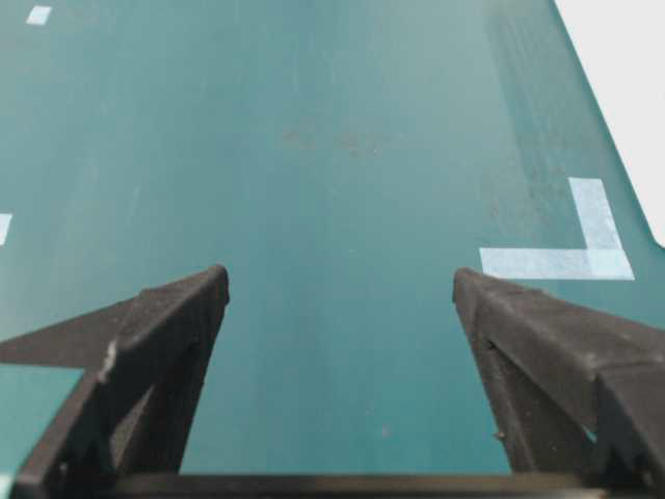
point column 399, row 239 distance from lens - 32.4 centimetres.
point column 449, row 226 distance to camera - 33.2 centimetres.
Distance (point column 312, row 216, point column 377, row 80) - 11.2 centimetres.
